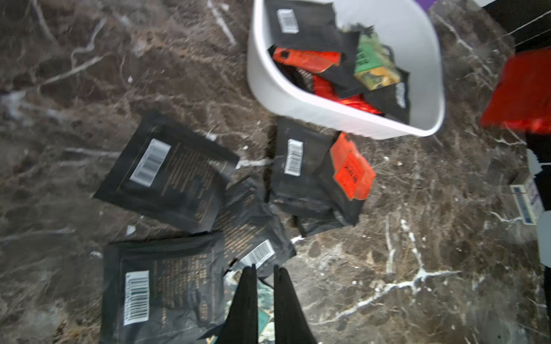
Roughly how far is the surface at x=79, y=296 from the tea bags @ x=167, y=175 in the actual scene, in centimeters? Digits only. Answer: 9.7
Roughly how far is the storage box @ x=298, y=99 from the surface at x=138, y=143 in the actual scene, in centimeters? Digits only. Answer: 13.7
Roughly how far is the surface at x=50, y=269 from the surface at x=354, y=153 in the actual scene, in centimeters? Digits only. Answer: 29.7
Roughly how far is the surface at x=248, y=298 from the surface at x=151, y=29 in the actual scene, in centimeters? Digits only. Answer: 22.4
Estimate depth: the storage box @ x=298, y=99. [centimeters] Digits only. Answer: 16.0
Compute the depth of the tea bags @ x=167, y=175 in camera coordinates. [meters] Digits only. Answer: 0.164
